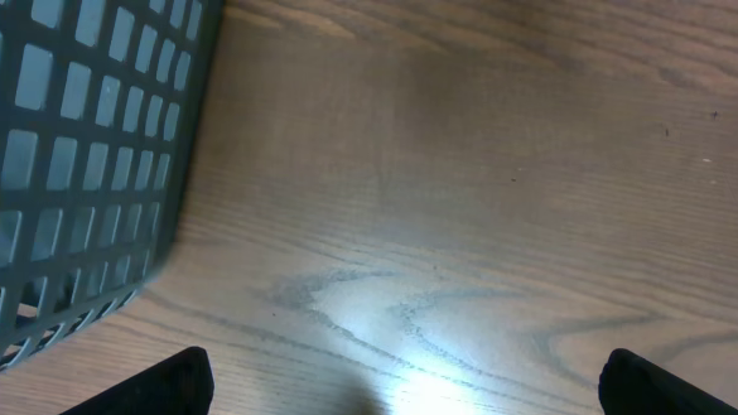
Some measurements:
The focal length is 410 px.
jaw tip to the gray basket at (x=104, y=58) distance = 9 inches.
